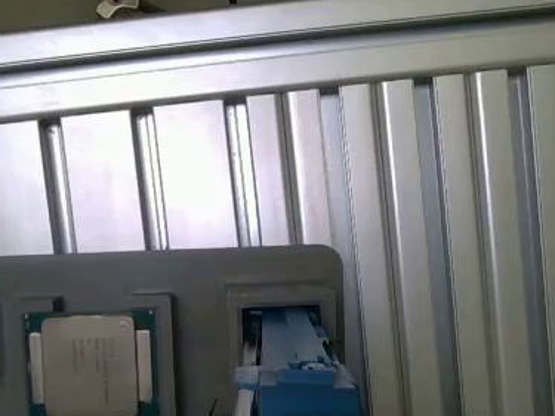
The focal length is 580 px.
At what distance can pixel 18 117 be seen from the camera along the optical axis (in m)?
0.241

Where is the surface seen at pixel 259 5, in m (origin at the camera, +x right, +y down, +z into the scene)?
(-0.008, -0.084, 0.249)

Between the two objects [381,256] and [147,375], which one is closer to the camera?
[147,375]

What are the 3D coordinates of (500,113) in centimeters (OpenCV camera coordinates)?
(9.4, -3.9, 25.5)

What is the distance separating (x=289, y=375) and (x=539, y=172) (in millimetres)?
181

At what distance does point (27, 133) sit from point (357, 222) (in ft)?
0.475

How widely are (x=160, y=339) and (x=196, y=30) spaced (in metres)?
0.128

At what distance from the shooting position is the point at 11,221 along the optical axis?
0.240 m

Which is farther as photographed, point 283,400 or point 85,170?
point 85,170

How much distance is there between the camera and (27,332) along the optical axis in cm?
22.3

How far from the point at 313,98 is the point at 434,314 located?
10.6 centimetres

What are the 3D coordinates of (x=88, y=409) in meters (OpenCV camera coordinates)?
(-0.075, 0.080, 0.219)

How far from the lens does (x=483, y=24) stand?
25.7cm

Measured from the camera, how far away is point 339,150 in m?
0.251

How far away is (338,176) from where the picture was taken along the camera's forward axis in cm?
25.0

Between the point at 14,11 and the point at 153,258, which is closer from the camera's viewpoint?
the point at 153,258

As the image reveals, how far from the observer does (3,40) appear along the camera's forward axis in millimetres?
241

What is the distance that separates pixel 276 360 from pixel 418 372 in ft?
0.422

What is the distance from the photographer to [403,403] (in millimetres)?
248

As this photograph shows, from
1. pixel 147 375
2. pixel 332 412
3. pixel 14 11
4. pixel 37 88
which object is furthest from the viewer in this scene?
pixel 14 11

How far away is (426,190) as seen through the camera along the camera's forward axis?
254 millimetres

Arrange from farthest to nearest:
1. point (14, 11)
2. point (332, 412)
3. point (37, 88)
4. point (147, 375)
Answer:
point (14, 11)
point (37, 88)
point (147, 375)
point (332, 412)

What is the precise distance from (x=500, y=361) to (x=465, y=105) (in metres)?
0.111
